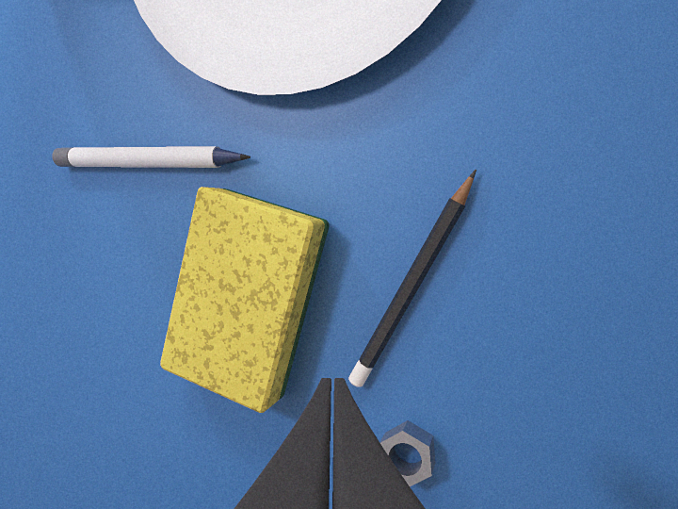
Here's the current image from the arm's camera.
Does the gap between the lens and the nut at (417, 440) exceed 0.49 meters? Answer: No
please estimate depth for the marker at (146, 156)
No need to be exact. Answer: 0.29 meters
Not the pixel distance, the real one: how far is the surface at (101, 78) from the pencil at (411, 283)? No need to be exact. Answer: 0.23 meters
